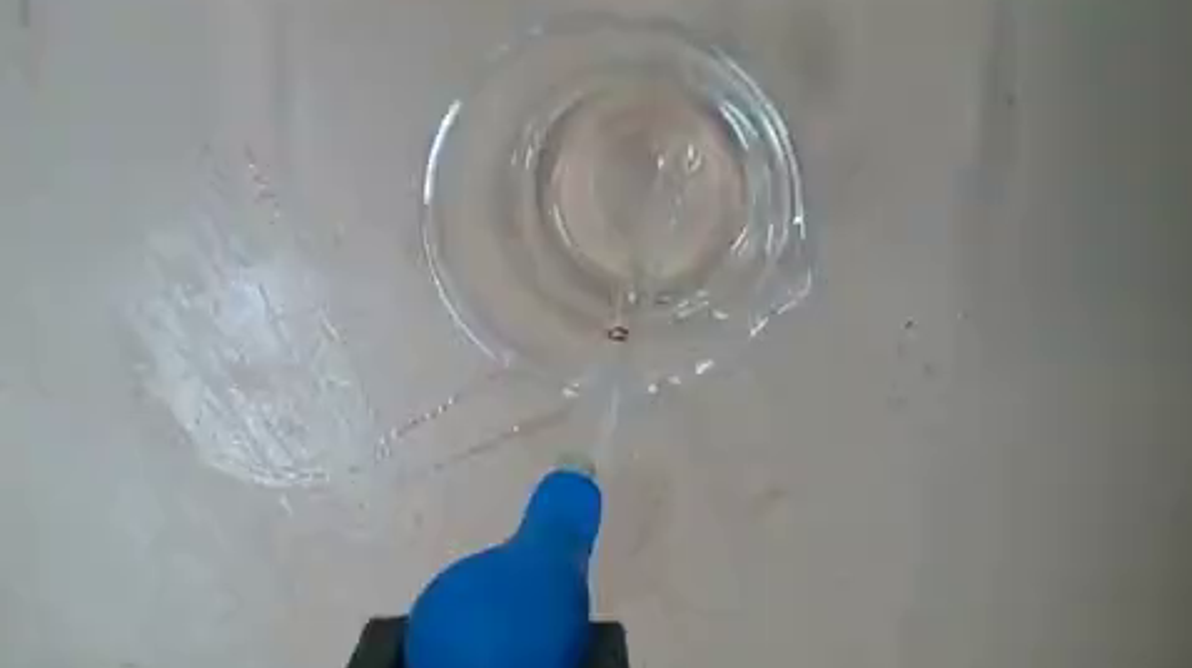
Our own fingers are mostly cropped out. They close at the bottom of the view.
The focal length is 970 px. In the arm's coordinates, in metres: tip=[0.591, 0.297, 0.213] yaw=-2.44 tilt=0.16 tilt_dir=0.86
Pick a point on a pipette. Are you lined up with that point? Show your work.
Pipette: pixel (502, 641)
Going straight down, the gripper lands at: (499, 666)
Gap right in the picture ≈ 0.004 m
Gap up in the picture ≈ 0.015 m
Picture right, in the arm's axes = (cos(yaw), sin(yaw)) = (cos(-2.44), sin(-2.44)) = (-0.764, -0.645)
Picture up, in the arm's axes = (-sin(yaw), cos(yaw)) = (0.645, -0.764)
Move = gap right × picture right + gap up × picture up = 0.004 × (-0.764, -0.645) + 0.015 × (0.645, -0.764) = (0.007, -0.014) m
Goal = tip + move = (0.591, 0.297) + (0.007, -0.014) = (0.598, 0.283) m
Distance to move = √(0.007² + (-0.014)²) = 0.016 m
Lined up (within 0.02 m)? 0.016 < 0.02, so yes
